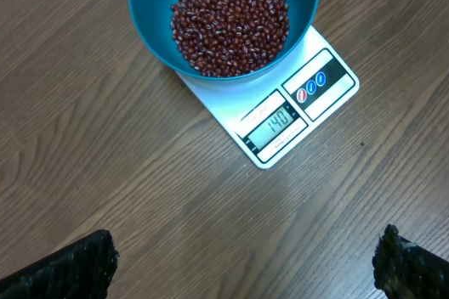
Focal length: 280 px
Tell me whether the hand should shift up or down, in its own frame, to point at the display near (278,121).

down

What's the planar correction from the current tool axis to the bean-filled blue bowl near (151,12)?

9.6 cm left, 7.4 cm up

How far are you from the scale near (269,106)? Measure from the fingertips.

~23.3 cm

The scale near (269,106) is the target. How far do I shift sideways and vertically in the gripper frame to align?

2.2 cm right, 2.3 cm down

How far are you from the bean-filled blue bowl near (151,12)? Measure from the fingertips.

~25.8 cm

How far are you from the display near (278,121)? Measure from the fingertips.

~22.9 cm

